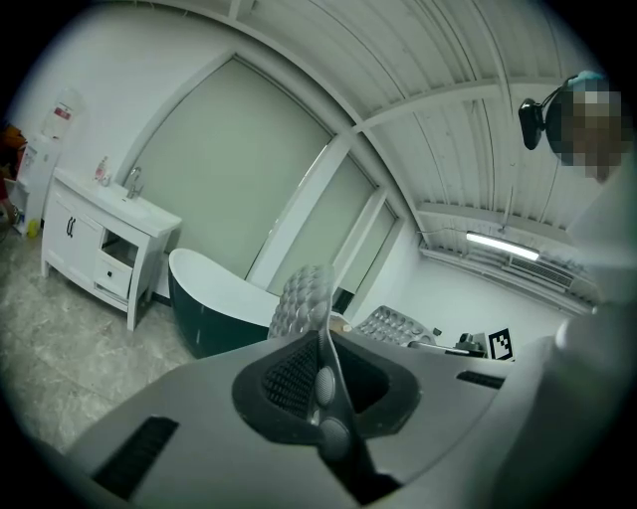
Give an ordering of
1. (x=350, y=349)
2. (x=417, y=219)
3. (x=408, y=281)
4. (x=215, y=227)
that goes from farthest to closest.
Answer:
(x=408, y=281)
(x=417, y=219)
(x=215, y=227)
(x=350, y=349)

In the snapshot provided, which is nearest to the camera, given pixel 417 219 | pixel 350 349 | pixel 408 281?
pixel 350 349

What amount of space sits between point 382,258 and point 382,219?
2.336 ft

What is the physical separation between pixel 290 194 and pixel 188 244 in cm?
116.0

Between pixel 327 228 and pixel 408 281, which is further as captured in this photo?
pixel 408 281

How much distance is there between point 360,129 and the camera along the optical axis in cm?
146.4

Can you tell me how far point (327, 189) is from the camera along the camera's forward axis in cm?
180.0

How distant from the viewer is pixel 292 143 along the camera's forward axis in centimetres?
141.1

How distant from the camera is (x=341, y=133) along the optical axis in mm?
1527

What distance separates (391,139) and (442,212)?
1371 mm

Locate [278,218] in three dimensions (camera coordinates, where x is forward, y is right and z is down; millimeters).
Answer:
(1588, -437, -418)

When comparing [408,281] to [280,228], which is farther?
[408,281]

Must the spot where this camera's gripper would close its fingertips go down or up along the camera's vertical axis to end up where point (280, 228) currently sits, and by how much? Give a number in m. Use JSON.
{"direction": "up", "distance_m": 0.339}

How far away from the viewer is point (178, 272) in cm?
77.3

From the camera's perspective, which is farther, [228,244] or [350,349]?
[228,244]

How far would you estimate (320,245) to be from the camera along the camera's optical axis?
1.973m

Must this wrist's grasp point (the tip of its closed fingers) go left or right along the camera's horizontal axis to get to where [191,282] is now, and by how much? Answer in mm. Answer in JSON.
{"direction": "left", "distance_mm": 975}

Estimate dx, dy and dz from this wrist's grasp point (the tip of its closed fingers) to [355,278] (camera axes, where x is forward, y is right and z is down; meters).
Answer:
(2.428, 0.643, 0.338)

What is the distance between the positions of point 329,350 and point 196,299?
32.31 inches

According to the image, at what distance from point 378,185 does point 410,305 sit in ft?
8.877

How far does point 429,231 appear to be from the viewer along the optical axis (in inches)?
110.64

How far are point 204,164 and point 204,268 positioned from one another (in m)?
0.956

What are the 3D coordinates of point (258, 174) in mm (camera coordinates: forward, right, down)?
(1348, -602, -827)

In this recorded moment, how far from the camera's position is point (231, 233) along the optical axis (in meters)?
1.376

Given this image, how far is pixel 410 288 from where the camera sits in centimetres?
321.4

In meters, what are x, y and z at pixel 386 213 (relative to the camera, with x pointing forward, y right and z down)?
(2.524, 1.237, -0.781)

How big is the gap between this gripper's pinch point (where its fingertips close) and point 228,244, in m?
1.581
